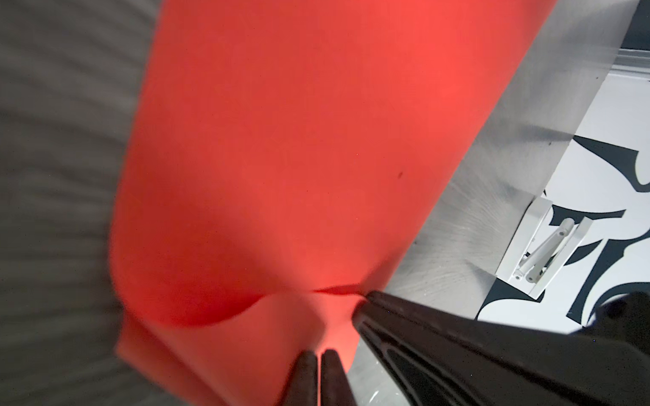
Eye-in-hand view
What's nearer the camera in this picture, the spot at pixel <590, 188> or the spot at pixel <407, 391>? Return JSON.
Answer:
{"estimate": "spot at pixel <407, 391>"}
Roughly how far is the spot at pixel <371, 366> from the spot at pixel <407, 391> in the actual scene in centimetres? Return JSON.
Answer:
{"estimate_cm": 5.9}
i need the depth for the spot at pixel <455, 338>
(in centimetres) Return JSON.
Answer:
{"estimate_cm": 8.9}
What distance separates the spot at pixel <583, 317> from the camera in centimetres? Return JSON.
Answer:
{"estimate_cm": 57.1}
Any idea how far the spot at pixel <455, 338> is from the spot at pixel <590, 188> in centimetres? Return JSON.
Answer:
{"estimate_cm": 71.0}
